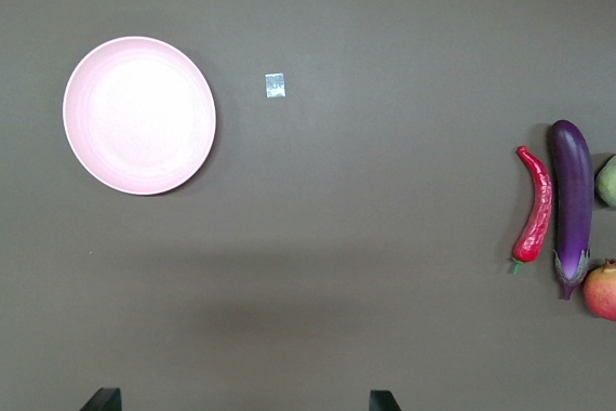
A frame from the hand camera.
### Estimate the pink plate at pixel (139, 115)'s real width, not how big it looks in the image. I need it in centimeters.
19.9cm

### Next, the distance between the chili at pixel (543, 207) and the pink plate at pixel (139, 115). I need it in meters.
0.558m

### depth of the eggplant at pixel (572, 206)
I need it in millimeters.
556mm

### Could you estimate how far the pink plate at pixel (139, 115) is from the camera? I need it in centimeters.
55.6cm

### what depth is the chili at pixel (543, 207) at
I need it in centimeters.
56.5cm

